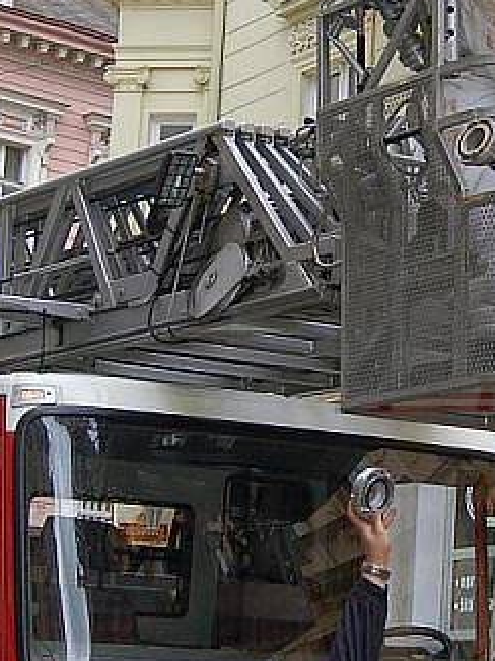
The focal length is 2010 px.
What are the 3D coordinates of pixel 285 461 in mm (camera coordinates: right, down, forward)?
(120, 418, 6442)

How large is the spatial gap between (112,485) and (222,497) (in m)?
0.38

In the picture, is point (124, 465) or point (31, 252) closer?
point (124, 465)

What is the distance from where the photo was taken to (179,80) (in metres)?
22.0

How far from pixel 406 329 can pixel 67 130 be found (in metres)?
29.6

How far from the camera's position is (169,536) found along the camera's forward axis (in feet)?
19.8

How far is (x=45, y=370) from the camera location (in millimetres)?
7595

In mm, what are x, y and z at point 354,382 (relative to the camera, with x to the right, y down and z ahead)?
(324, 157, 6138)

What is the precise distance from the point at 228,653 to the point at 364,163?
1557 millimetres

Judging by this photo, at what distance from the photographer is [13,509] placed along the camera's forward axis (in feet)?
19.6

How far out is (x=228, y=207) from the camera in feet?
23.0

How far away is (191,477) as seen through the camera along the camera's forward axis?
624 cm

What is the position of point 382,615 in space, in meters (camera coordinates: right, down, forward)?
(0.41, 0.86, 6.03)

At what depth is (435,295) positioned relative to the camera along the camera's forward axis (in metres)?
5.81

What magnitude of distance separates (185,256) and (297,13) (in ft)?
42.6

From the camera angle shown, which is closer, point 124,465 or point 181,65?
point 124,465

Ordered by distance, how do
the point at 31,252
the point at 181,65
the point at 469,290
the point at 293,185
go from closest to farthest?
the point at 469,290
the point at 293,185
the point at 31,252
the point at 181,65

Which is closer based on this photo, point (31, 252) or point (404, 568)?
point (404, 568)

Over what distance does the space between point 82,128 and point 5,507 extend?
96.9ft

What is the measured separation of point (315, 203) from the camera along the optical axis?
265 inches

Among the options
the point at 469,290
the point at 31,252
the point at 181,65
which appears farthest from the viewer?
the point at 181,65

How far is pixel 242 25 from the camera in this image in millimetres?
21006

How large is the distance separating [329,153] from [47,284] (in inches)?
74.1
